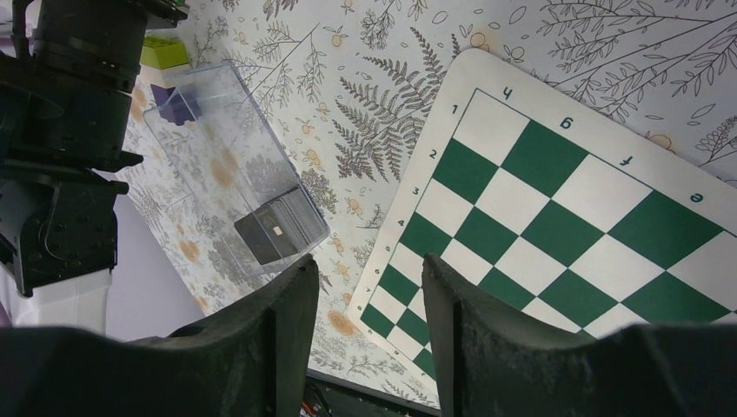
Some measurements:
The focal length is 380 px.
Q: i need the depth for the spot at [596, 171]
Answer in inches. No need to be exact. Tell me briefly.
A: From the viewpoint of this photo, the spot at [596, 171] is 8 in away.
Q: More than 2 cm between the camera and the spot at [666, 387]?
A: yep
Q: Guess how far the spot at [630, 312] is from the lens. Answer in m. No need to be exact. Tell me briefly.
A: Relative to the camera, the spot at [630, 312] sits at a depth of 0.24 m.
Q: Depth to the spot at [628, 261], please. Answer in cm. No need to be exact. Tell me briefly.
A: Relative to the camera, the spot at [628, 261] sits at a depth of 22 cm.
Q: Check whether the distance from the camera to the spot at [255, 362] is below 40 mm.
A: nope
